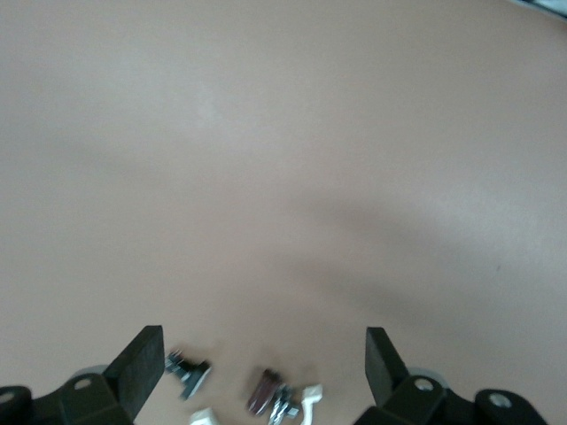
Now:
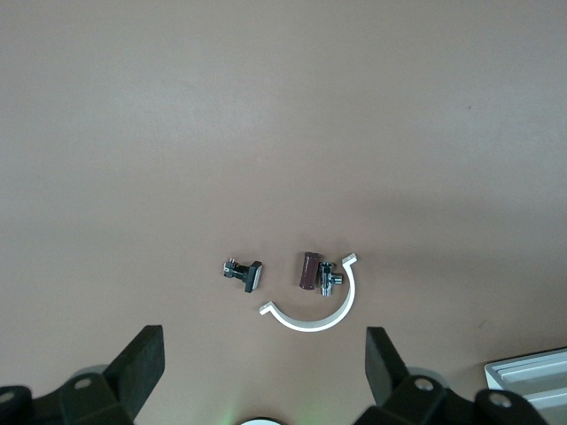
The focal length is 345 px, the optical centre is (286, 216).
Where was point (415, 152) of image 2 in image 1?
[424, 297]
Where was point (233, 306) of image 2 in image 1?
[163, 402]
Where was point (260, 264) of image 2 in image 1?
[209, 366]
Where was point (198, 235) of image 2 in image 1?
[145, 311]
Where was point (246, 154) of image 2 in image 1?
[231, 239]
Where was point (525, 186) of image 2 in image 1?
[531, 369]
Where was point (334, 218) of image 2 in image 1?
[310, 340]
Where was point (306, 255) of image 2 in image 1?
[265, 374]
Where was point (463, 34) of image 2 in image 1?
[517, 187]
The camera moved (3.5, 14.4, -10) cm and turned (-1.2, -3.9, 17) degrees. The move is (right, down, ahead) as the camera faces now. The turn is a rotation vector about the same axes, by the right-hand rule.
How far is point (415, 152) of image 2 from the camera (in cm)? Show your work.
Match in image 1: (424, 297)
Lens distortion: small
Without the rotation = (424, 297) rotated by (1.2, 3.9, -17) degrees = (469, 243)
Parallax in y = 243 - 152 = 91 px
Pixels from centre = 243 - 216 = 27 px
Depth = (focal length · move down - pixels from centre · move ahead) / parallax = (345 · 14.4 - 27 · (-10)) / 91 = (4968 - (-270)) / 91 = 5238 / 91 = 57.6 cm
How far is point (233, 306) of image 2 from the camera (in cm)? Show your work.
Match in image 1: (163, 402)
Lens distortion: small
Without the rotation = (163, 402) rotated by (1.2, 3.9, -17) degrees = (246, 414)
Parallax in y = 414 - 306 = 108 px
Pixels from centre = 414 - 216 = 198 px
Depth = (focal length · move down - pixels from centre · move ahead) / parallax = (345 · 14.4 - 198 · (-10)) / 108 = (4968 - (-1980)) / 108 = 6948 / 108 = 64.3 cm
